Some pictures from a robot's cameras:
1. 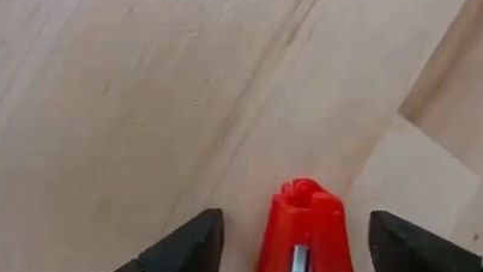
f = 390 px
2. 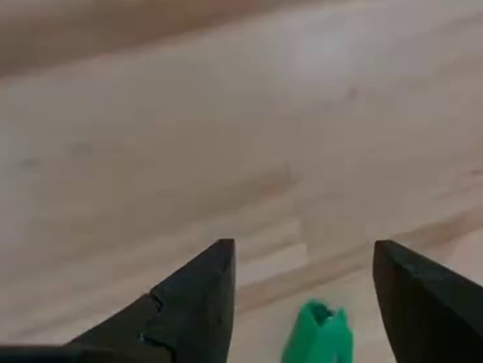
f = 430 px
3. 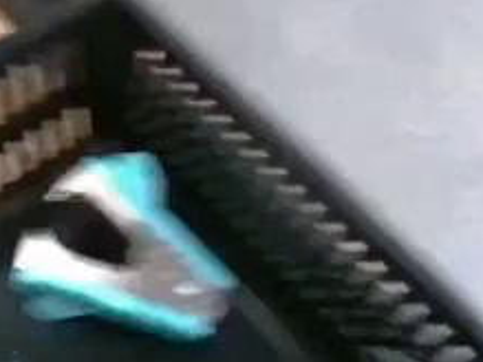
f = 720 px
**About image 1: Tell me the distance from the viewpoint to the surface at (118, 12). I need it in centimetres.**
9.6

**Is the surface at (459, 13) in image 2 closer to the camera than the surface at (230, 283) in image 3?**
Yes.

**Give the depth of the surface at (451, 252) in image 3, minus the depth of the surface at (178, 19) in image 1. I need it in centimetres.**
115.0

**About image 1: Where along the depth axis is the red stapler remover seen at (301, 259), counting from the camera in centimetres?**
10.7

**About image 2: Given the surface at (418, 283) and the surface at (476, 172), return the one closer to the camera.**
surface at (418, 283)

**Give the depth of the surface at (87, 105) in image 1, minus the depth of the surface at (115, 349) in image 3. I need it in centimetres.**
-9.4

